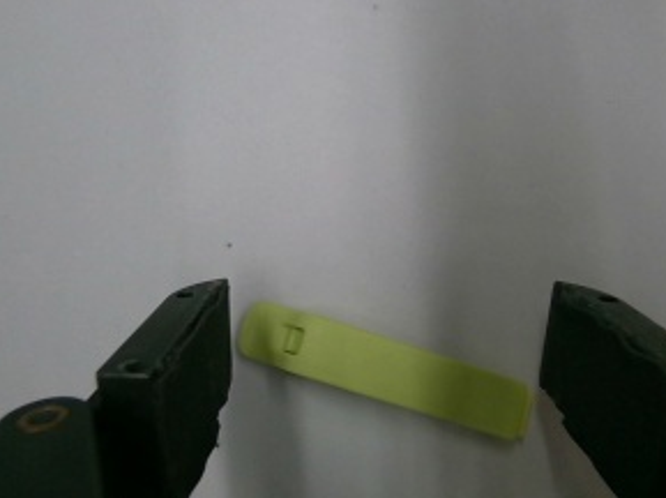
To fit around the small yellow-green plastic strip near (312, 346), the fingers should spread 12 mm.
The distance from the camera to the small yellow-green plastic strip near (312, 346) is 107 mm.
The estimate for the length of the small yellow-green plastic strip near (312, 346) is 67 mm.
